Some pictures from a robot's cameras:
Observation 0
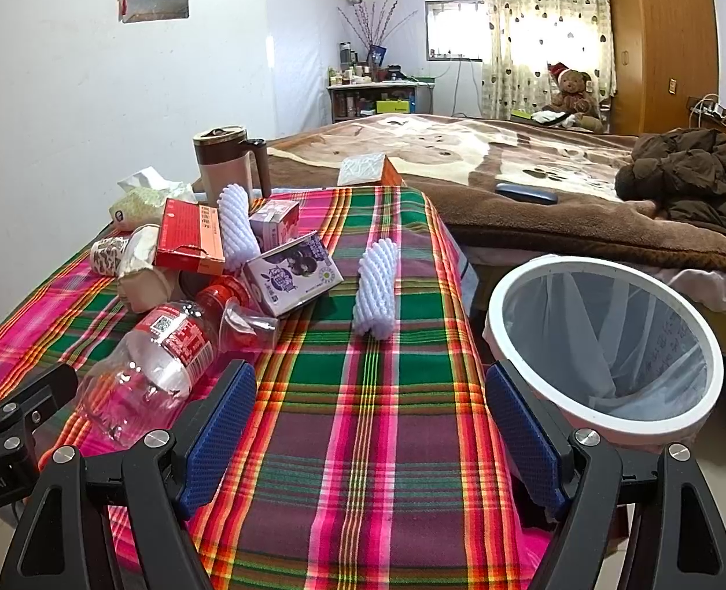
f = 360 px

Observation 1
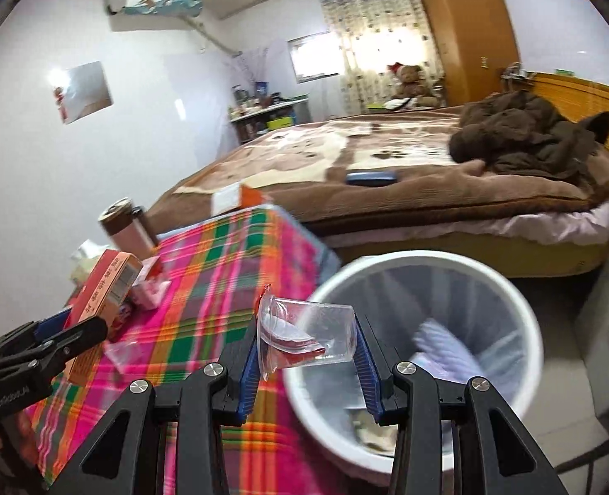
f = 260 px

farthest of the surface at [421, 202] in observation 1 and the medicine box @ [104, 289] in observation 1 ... the surface at [421, 202] in observation 1
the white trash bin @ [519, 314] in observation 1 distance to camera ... 17.5 cm
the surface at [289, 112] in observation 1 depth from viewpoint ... 225.4 cm
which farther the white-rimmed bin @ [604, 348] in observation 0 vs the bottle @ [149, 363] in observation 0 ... the white-rimmed bin
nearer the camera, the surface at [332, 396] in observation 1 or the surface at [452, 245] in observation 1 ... the surface at [332, 396] in observation 1
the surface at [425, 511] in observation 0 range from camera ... 15.8 cm
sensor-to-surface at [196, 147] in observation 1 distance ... 192.0 cm
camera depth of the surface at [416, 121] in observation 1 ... 125.7 cm
